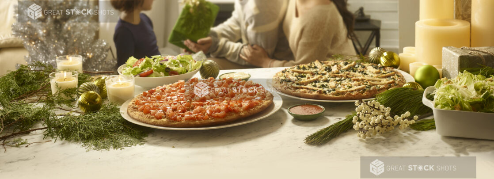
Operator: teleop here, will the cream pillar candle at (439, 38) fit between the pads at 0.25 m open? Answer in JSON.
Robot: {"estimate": true}
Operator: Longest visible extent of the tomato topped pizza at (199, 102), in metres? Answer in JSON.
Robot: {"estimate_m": 0.3}
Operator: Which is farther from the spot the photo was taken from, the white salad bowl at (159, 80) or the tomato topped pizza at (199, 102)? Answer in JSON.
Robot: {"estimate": "white salad bowl"}
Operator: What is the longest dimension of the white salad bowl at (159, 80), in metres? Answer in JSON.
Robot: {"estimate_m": 0.2}
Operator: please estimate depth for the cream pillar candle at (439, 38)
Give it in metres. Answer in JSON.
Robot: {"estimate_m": 1.7}
